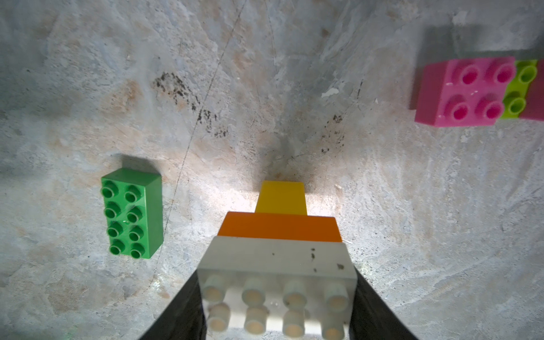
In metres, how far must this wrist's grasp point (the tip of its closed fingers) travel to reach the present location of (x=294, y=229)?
0.023

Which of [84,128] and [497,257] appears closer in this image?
[84,128]

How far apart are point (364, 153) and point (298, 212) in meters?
0.068

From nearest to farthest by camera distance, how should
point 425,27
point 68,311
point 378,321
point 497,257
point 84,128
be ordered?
point 378,321, point 425,27, point 84,128, point 497,257, point 68,311

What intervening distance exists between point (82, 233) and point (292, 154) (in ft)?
0.658

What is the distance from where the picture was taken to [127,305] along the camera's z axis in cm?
20.1

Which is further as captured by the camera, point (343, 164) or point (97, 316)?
point (97, 316)

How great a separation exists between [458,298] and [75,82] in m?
0.366

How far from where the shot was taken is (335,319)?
7.7 centimetres

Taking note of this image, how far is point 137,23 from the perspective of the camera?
11.8 centimetres

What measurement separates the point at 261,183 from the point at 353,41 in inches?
4.20

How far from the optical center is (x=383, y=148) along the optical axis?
0.141 m

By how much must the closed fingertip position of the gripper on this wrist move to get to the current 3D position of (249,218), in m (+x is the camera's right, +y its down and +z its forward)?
(-0.016, -0.024, 0.014)

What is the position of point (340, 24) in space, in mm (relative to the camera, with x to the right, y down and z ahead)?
(39, -81, 116)

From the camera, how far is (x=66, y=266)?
186mm

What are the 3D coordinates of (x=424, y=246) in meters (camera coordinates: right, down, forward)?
(0.130, 0.065, 0.169)

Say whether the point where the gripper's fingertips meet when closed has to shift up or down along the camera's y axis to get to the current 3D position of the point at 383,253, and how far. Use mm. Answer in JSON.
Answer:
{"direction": "down", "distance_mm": 22}

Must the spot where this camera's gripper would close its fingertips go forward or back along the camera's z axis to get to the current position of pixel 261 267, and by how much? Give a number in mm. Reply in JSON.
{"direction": "back", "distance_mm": 18}

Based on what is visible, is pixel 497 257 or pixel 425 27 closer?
pixel 425 27

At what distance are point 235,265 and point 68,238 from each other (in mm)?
198

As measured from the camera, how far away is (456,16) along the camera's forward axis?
0.114 meters

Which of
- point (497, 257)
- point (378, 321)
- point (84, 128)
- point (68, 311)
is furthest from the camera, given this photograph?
point (68, 311)

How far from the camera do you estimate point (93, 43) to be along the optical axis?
4.79 inches

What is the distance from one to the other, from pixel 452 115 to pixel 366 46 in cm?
6.1

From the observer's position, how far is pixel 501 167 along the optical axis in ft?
0.474

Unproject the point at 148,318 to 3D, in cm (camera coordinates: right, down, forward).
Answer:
(-13.9, 15.3, 20.7)

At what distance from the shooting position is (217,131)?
139 millimetres
